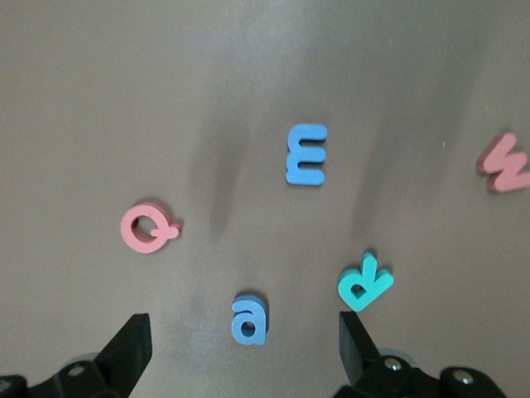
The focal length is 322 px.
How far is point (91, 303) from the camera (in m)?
0.226
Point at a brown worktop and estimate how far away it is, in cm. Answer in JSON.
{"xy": [98, 91], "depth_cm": 20.4}
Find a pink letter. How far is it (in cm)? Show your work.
Location: (505, 163)
Endpoints: (491, 143), (517, 190)
Span in pixels = sqrt((517 - 491)^2 + (190 - 143)^2) = 54 px
Physical span ≈ 3.3 cm
Distance from the camera = focal length * physical span / span in pixels = 322 * 3.3 / 54 = 19.7 cm
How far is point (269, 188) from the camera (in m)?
0.209
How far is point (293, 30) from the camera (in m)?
0.194
